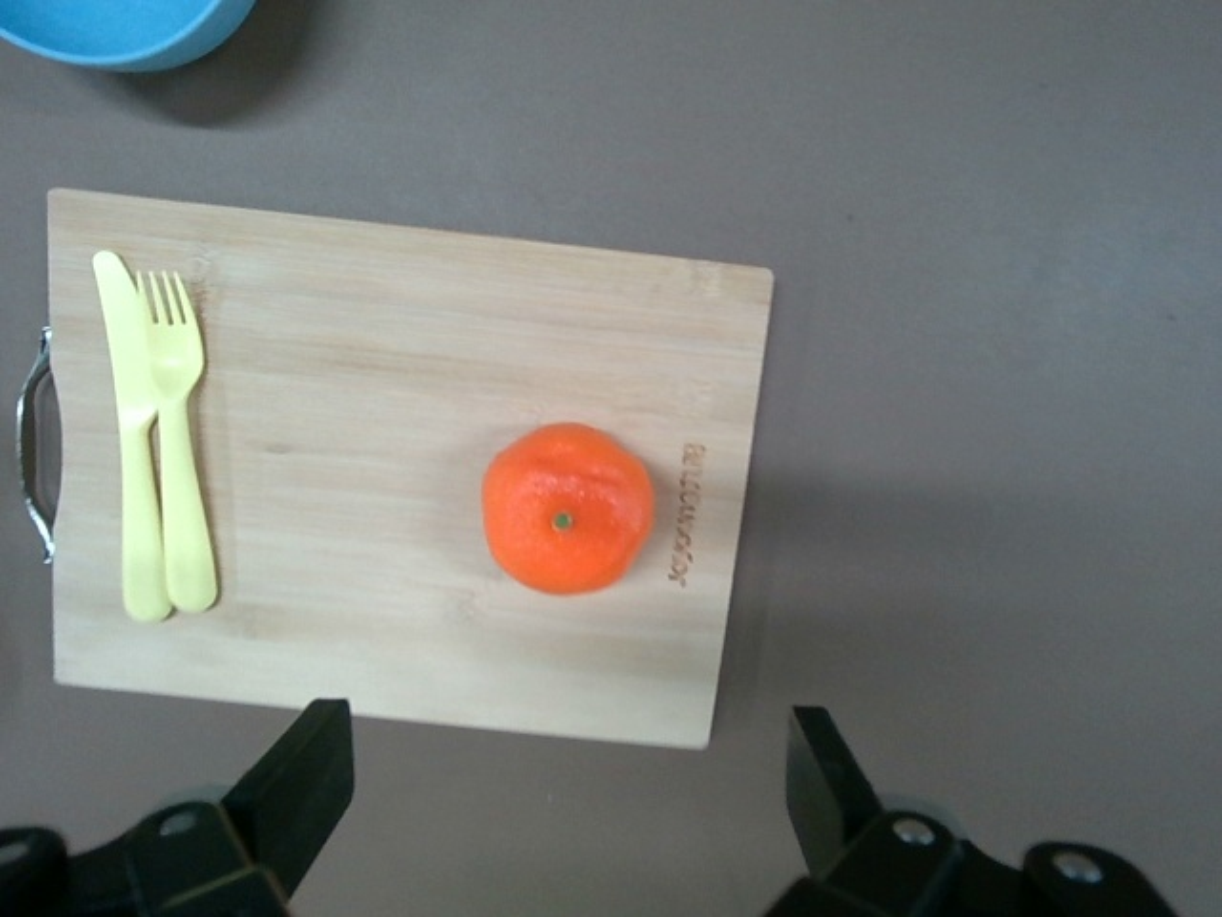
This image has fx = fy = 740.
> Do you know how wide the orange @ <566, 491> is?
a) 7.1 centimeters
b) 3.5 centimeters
a
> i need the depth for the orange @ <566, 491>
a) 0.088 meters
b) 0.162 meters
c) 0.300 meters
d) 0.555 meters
c
